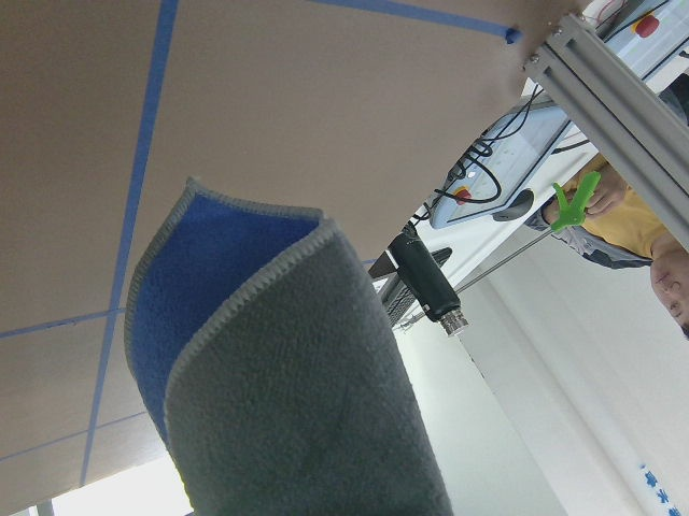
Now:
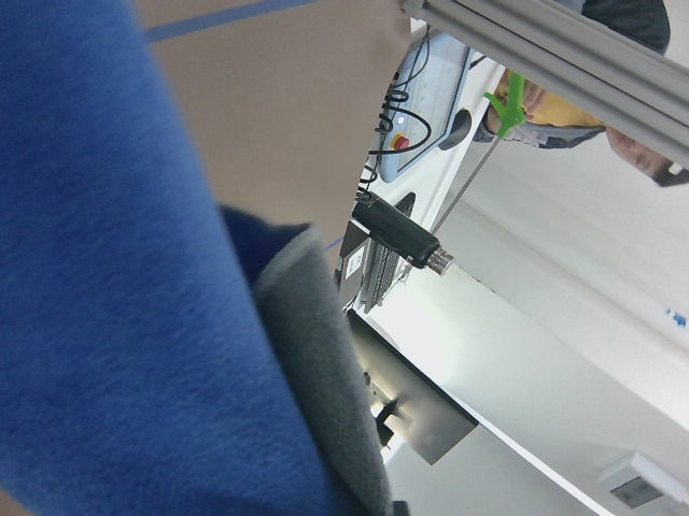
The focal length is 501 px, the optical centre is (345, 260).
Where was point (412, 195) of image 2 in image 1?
[449, 251]
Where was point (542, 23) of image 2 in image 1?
[657, 127]
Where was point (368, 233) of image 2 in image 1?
[396, 268]
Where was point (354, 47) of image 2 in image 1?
[468, 83]
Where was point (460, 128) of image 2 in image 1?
[519, 206]
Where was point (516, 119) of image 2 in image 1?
[574, 219]
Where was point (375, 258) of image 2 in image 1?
[390, 296]
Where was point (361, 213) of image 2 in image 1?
[397, 246]
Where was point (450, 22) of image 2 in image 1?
[564, 94]
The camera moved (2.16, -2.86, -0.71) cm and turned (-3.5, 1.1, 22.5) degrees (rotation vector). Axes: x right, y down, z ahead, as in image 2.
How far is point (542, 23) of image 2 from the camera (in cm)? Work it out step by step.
Match in image 1: (657, 127)
Lens distortion: small
Without the rotation = (657, 127) rotated by (3.5, -1.1, -22.5) degrees = (570, -14)
Parallax in y = -14 - 23 = -37 px
Pixels from centre = -14 - 260 = -274 px
Depth = (focal length · move down - pixels from centre · move ahead) / parallax = (501 · (-2.86) - (-274) · (-0.71)) / (-37) = (-1432.86 - 194.54) / (-37) = -1627.4 / (-37) = 44.0 cm
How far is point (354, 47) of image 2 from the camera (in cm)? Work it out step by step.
Match in image 1: (468, 83)
Lens distortion: small
Without the rotation = (468, 83) rotated by (3.5, -1.1, -22.5) degrees = (376, 16)
Parallax in y = 16 - 47 = -31 px
Pixels from centre = 16 - 260 = -244 px
Depth = (focal length · move down - pixels from centre · move ahead) / parallax = (501 · (-2.86) - (-244) · (-0.71)) / (-31) = (-1432.86 - 173.24) / (-31) = -1606.1 / (-31) = 51.8 cm
